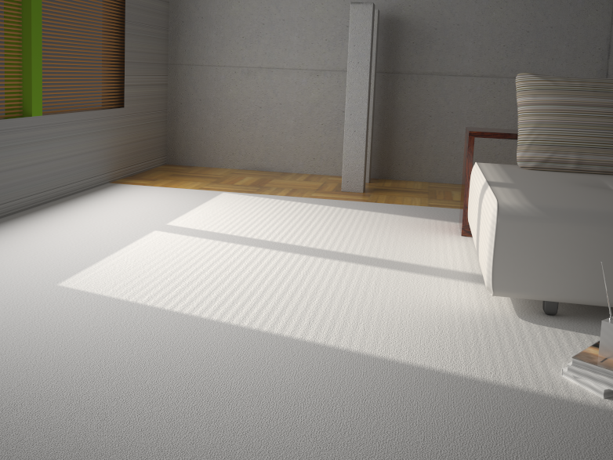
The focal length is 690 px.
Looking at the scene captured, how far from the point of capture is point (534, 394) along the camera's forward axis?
2.44 metres

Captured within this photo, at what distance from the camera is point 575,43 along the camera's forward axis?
6547 millimetres

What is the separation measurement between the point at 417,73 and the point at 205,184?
2.40m

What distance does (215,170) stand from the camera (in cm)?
724

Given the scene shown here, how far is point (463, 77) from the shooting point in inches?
268

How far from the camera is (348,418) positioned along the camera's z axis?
2217 mm

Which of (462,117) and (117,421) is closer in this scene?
(117,421)

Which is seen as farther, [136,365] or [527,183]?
[527,183]

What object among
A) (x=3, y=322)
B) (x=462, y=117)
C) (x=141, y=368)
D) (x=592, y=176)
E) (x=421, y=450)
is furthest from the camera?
(x=462, y=117)

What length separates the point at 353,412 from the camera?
2.26 metres

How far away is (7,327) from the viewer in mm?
2801

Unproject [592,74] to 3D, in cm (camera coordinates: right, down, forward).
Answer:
(275, -149, 659)

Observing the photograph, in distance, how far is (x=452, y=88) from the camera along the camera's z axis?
6838 mm

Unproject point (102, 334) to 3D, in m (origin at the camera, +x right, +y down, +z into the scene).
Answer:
(-0.81, 0.41, 2.79)

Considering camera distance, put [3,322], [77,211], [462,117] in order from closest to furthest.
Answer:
[3,322]
[77,211]
[462,117]

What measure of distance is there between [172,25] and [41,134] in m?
2.67

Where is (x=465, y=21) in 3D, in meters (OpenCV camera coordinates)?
(1.57, -2.05, 6.67)

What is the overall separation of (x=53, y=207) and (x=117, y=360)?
2.86 metres

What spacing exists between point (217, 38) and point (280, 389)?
546cm

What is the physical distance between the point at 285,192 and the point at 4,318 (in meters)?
3.47

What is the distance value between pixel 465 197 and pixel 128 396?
9.82 feet

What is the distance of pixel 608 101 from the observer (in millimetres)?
4253

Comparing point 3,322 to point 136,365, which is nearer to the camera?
point 136,365
